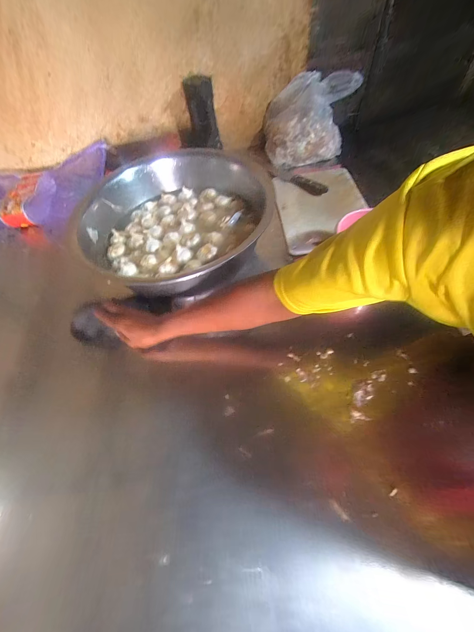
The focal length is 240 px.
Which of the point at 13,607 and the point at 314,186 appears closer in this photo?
the point at 13,607

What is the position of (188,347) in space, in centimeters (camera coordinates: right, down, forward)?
(-11.4, 7.3, 57.1)

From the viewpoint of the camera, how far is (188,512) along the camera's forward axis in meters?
0.39

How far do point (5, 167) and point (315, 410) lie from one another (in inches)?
50.08

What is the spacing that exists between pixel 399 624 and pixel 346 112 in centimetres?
114.2

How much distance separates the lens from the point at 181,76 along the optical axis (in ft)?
2.55

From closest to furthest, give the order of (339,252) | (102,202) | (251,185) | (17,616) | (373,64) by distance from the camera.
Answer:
(339,252), (17,616), (102,202), (251,185), (373,64)

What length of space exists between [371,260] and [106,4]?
3.291 ft

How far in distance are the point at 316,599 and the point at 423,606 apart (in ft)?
0.42

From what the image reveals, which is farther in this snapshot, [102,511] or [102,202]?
[102,202]

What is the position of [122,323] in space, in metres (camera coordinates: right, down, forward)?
(-0.230, 0.015, 0.490)

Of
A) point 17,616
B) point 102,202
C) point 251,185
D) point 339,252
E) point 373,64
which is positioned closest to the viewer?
point 339,252

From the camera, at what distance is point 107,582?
1.175 ft

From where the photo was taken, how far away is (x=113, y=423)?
1.591 ft

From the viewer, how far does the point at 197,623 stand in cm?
31.8

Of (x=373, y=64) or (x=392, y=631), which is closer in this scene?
(x=392, y=631)

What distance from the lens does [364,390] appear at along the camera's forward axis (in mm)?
439

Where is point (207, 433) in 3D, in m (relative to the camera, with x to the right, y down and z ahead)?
(-0.054, 0.211, 0.441)

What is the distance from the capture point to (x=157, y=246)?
0.58 m

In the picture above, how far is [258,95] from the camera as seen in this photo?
2.737 feet

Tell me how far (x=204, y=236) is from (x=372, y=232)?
415 millimetres

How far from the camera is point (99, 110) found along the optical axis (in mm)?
793

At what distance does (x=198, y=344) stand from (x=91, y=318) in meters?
0.24
